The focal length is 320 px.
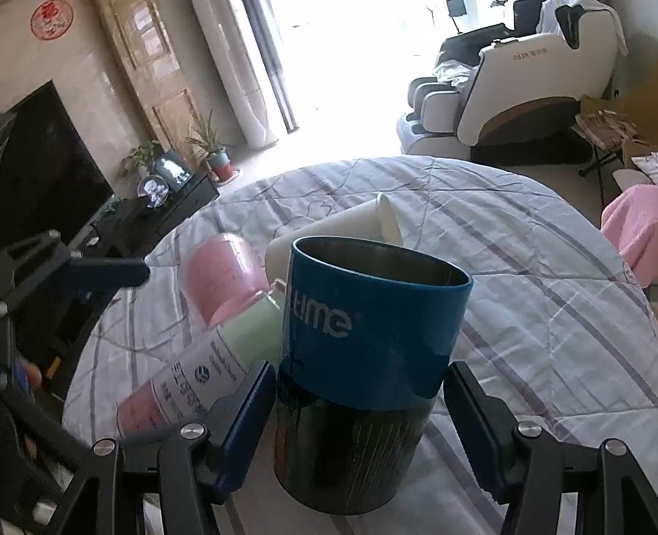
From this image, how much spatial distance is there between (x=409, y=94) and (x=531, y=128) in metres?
0.750

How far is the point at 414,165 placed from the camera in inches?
13.67

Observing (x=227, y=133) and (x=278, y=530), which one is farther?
(x=227, y=133)

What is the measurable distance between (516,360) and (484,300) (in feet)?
0.166

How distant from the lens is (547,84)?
1.083 meters

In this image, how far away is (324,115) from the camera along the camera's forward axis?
267.9 cm

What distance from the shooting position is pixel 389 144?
1961 millimetres

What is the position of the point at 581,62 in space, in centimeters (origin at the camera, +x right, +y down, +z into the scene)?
(117.4, -103.2, 96.4)

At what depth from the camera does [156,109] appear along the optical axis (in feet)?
5.648

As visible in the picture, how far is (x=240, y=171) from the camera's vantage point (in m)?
2.261

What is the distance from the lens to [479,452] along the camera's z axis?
72 mm

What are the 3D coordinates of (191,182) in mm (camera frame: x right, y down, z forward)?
(-873, -541, 1875)

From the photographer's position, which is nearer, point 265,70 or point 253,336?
point 253,336

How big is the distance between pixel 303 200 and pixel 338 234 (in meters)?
0.170

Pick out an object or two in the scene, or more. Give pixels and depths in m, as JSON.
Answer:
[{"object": "round counter", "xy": [548, 320], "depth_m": 0.174}]

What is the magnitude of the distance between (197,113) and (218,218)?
2.177m

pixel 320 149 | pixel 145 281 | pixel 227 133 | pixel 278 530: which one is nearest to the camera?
pixel 278 530

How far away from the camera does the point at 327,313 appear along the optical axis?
9.1 cm
